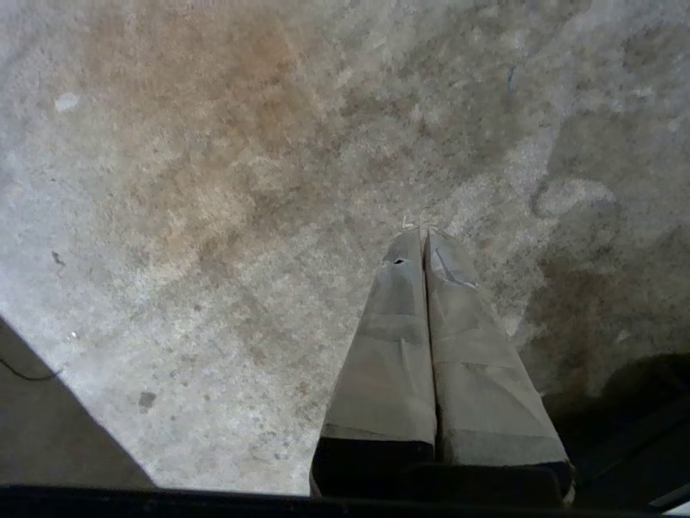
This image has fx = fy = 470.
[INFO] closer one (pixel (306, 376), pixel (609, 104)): Pixel (609, 104)
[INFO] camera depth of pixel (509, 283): 49.2 centimetres
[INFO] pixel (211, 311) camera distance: 53.5 centimetres
